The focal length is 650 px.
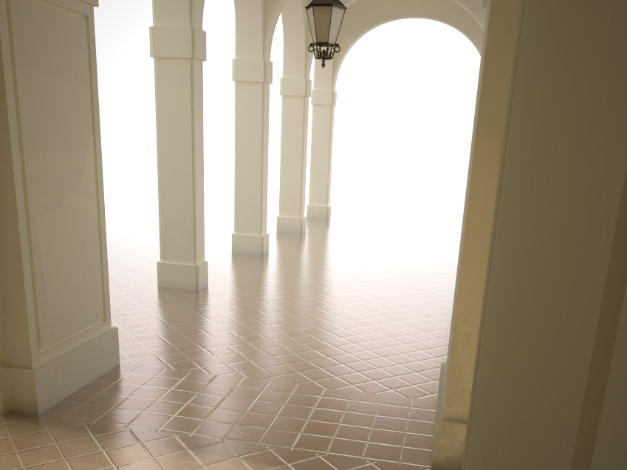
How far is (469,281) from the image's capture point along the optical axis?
4.74 m

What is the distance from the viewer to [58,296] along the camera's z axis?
602 cm

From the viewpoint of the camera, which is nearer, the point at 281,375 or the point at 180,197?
the point at 281,375

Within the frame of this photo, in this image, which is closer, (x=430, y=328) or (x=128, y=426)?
(x=128, y=426)

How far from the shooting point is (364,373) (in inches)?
279

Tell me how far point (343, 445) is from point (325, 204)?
16.9 meters

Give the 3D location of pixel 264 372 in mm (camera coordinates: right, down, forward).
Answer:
(-540, 1500, 7009)

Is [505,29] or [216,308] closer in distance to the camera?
[505,29]

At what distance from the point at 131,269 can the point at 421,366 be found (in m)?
6.88

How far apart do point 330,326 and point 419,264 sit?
5704 mm

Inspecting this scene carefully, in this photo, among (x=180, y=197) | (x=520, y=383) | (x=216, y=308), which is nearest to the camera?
(x=520, y=383)

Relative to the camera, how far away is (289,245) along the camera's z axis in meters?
16.0

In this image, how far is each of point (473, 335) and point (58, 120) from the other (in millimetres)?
4062

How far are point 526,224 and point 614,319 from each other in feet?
1.65

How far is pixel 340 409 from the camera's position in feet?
19.8

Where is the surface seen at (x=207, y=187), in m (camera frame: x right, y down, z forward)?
(-5.39, -2.36, 33.96)

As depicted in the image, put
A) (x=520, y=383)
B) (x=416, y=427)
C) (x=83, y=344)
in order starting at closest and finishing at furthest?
(x=520, y=383) < (x=416, y=427) < (x=83, y=344)

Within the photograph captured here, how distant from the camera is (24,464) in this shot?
15.5ft

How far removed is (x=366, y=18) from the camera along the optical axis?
2104 cm

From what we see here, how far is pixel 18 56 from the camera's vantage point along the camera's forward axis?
5474mm

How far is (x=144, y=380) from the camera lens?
661 cm

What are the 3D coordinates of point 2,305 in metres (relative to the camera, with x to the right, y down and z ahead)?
(-2.71, 0.61, 5.60)

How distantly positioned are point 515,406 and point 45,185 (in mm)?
5711
